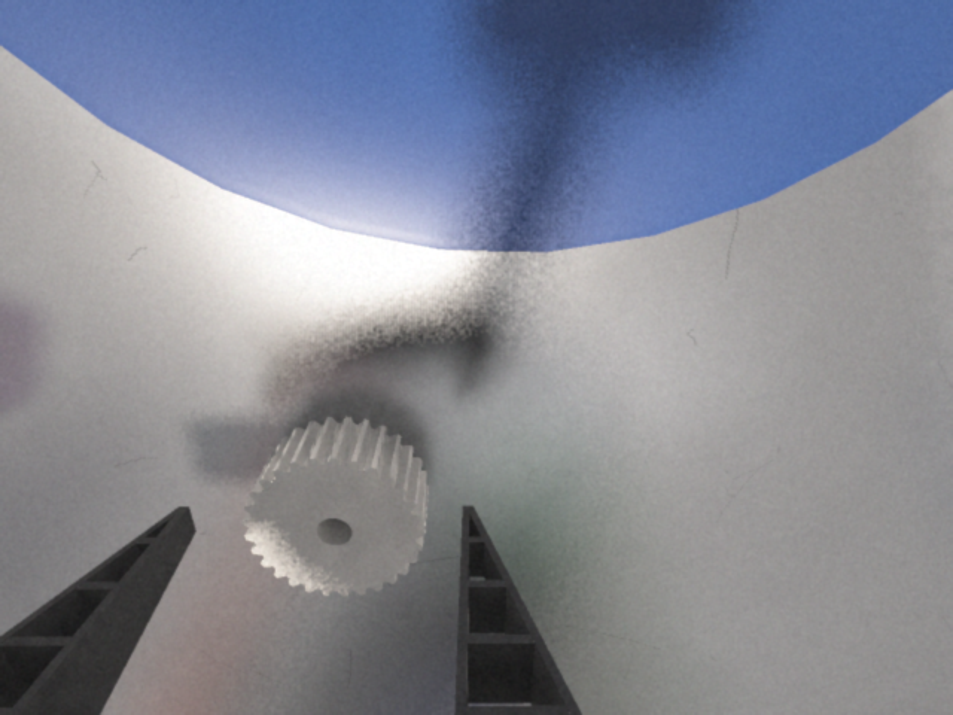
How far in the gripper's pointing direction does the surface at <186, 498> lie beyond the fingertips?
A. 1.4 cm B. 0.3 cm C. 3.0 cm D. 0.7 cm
C
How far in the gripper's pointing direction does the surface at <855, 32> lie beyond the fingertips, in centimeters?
1.9 cm
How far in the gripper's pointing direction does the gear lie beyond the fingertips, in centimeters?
1.1 cm
